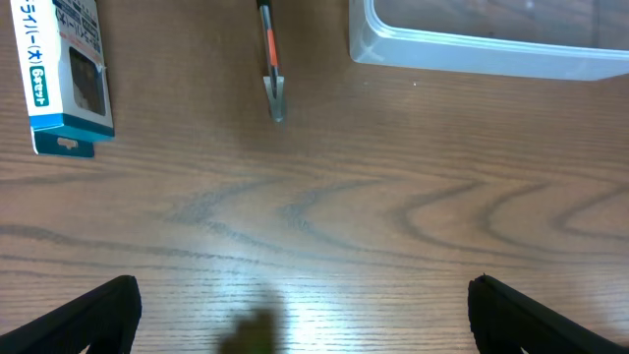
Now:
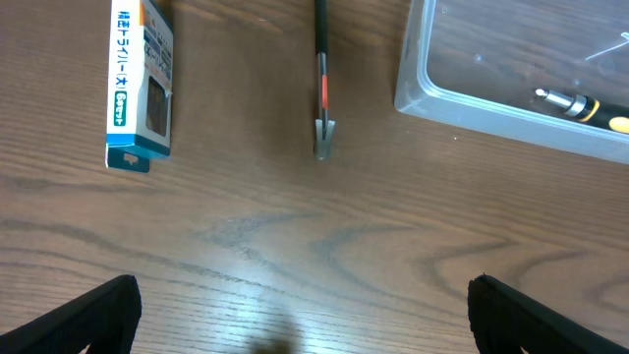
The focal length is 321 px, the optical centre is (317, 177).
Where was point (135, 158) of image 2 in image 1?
[73, 143]
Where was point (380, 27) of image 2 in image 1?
out of view
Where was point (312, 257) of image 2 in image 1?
[282, 222]
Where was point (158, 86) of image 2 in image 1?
[86, 59]
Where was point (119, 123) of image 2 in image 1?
[41, 103]
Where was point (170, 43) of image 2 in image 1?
[93, 11]
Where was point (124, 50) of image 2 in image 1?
[31, 18]
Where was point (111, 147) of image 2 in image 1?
[37, 130]
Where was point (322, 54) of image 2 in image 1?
[265, 7]
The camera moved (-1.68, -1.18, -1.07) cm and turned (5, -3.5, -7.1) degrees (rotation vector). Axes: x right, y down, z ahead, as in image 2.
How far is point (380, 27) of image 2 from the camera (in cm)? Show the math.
In image 1: out of view, so can't triangulate
Depth ≈ 34.4 cm
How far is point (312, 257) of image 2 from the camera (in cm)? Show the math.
In image 1: (282, 222)
Lens distortion: small
With the camera's turn undone = (282, 222) rotated by (-5, 3.5, 7.1) degrees = (294, 247)
Disparity in x = 294 − 312 = -18 px
Pixels from centre = 294 − 317 = -23 px
Depth = (focal length × move right − pixels from centre × move ahead) / disparity = (321 × (-1.68) − (-23) × (-1.07)) / (-18) = (-539.28 − 24.61) / (-18) = -563.89 / (-18) = 31.3 cm
